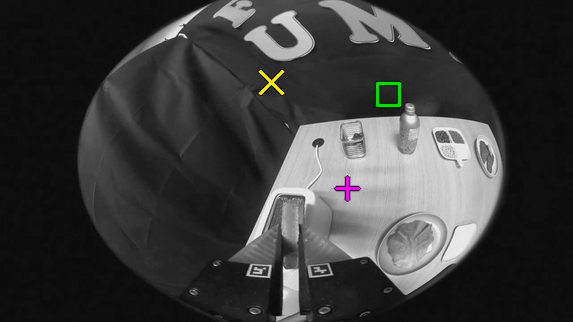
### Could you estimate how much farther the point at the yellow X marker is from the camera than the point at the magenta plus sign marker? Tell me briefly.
Looks like 0.294 metres.

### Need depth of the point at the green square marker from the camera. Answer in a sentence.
The depth is 0.465 metres.

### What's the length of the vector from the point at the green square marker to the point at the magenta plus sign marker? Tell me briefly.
Looks like 0.514 metres.

